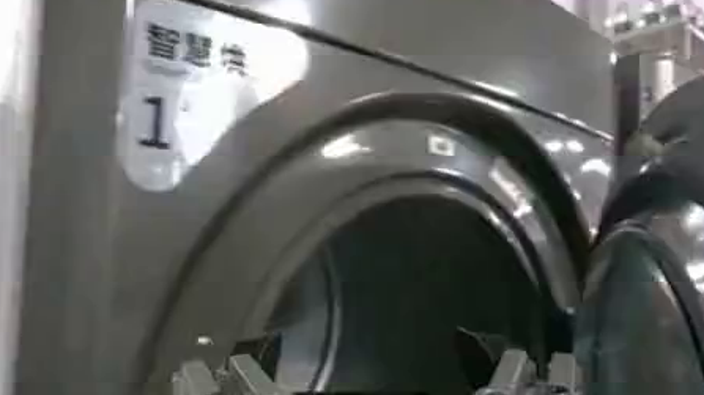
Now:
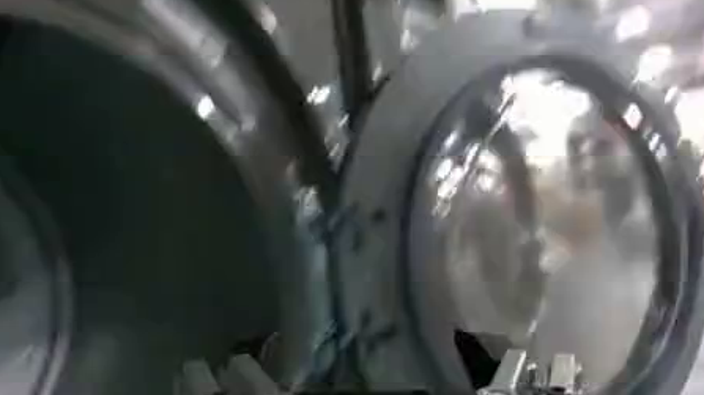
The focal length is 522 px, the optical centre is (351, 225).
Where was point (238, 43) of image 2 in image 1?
[540, 194]
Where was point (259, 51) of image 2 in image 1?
[552, 198]
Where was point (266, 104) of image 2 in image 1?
[556, 240]
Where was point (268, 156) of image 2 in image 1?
[551, 279]
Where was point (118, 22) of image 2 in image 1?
[473, 191]
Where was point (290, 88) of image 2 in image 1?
[575, 228]
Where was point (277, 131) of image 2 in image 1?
[560, 260]
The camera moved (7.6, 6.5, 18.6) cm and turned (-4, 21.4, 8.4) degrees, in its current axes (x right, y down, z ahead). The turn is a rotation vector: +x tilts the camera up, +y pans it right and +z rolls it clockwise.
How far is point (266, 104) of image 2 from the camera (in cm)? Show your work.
In image 1: (556, 240)
Lens distortion: small
With the camera's turn undone = (556, 240) rotated by (4, -21.4, -8.4) degrees = (350, 189)
Parallax in y = 189 - 104 = 85 px
Pixels from centre = 189 - 225 = -36 px
Depth = (focal length * move down - pixels from centre * move ahead) / parallax = (522 * 6.5 - (-36) * 18.6) / 85 = (3393 - (-669.6)) / 85 = 4062.6 / 85 = 47.8 cm
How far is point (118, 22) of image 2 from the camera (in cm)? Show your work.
In image 1: (473, 191)
Lens distortion: small
With the camera's turn undone = (473, 191) rotated by (4, -21.4, -8.4) degrees = (267, 152)
Parallax in x = 267 - 118 = 149 px
Pixels from centre = 267 - 351 = -84 px
Depth = (focal length * move right - pixels from centre * move ahead) / parallax = (522 * 7.6 - (-84) * 18.6) / 149 = (3967.2 - (-1562.4)) / 149 = 5529.6 / 149 = 37.1 cm
